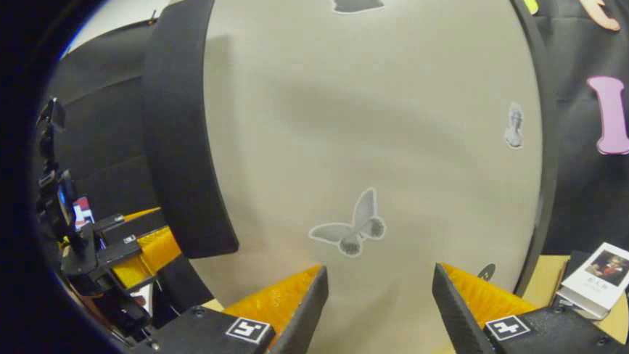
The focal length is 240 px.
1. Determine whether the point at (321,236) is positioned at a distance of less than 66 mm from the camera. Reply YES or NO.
NO
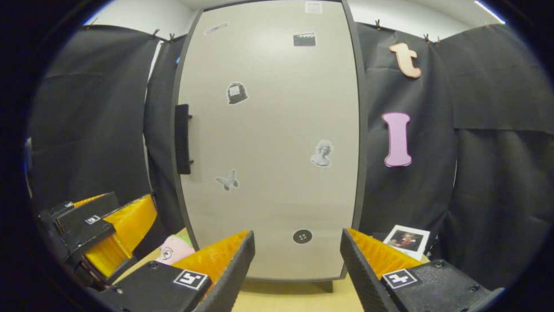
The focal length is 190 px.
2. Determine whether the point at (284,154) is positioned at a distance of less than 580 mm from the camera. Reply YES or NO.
YES
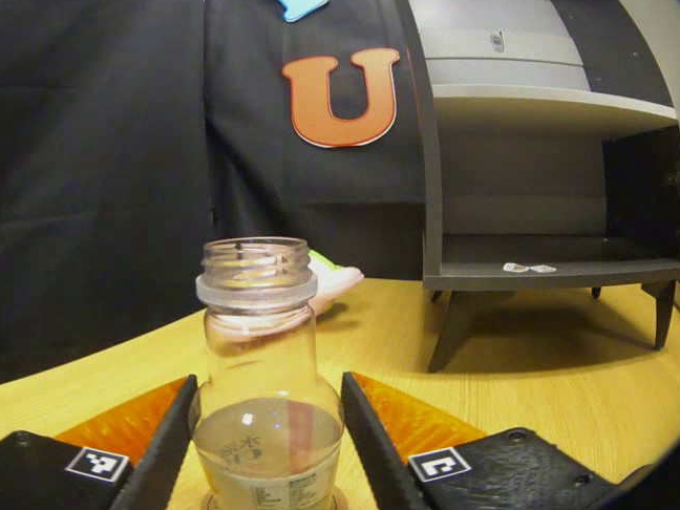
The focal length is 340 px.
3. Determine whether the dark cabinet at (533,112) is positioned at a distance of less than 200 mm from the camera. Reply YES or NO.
NO
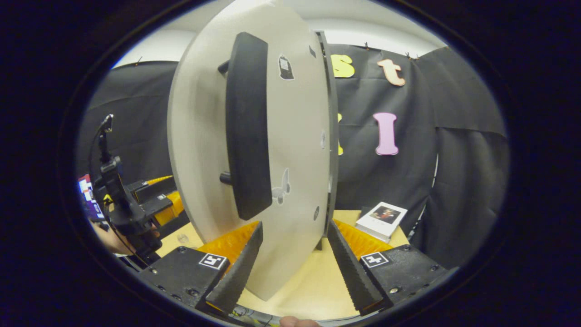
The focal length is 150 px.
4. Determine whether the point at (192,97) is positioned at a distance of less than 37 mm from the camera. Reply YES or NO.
NO
